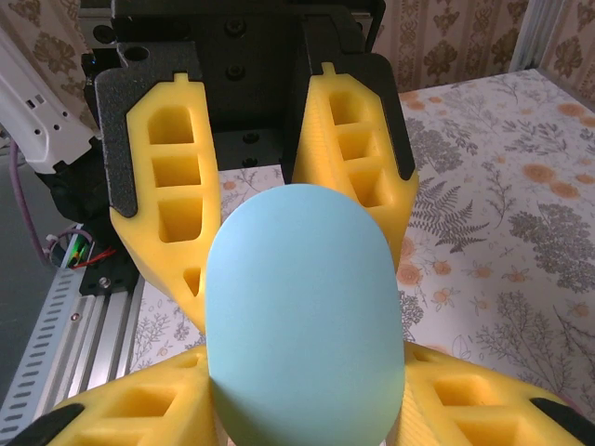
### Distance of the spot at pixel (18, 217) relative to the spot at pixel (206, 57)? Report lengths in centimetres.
64.0 cm

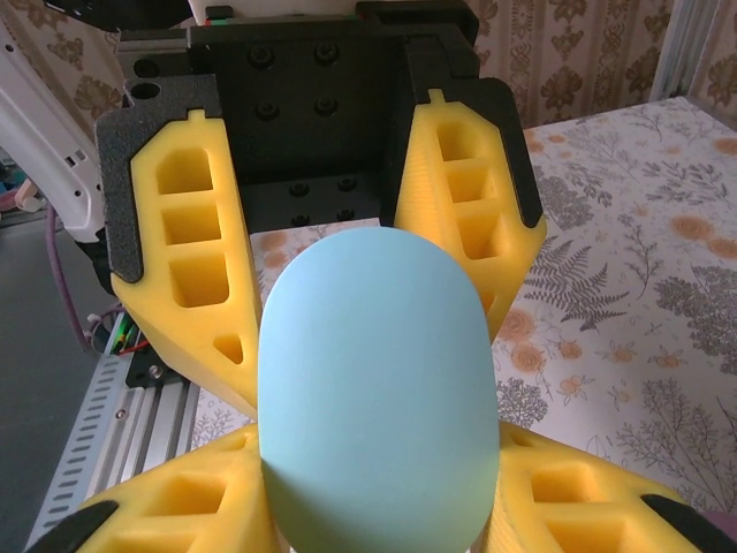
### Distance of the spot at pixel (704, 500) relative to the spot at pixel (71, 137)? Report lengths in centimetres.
46.6 cm

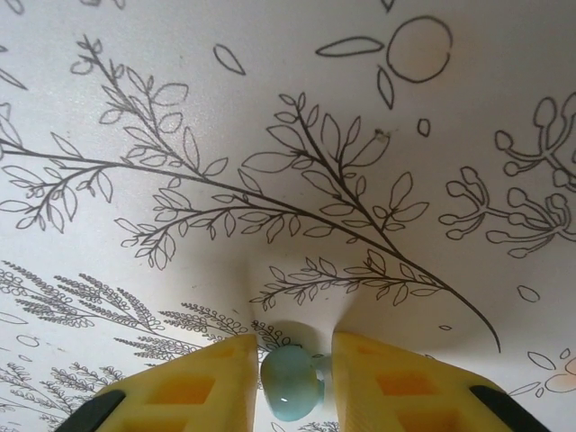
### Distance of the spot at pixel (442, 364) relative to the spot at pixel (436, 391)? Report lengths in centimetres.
0.8 cm

